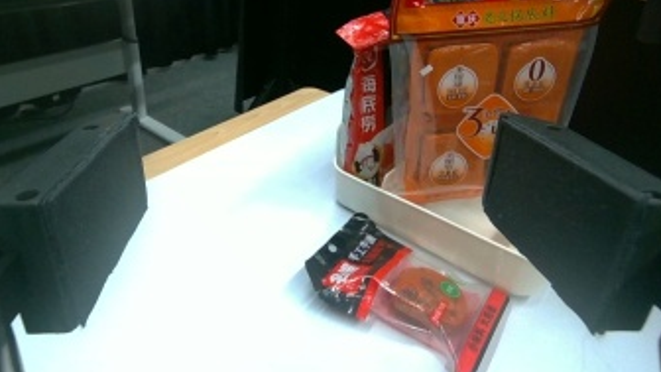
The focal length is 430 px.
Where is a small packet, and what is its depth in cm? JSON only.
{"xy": [374, 280], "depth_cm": 35.6}
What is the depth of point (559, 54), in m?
0.37
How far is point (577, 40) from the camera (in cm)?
36.3
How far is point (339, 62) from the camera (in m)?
1.61
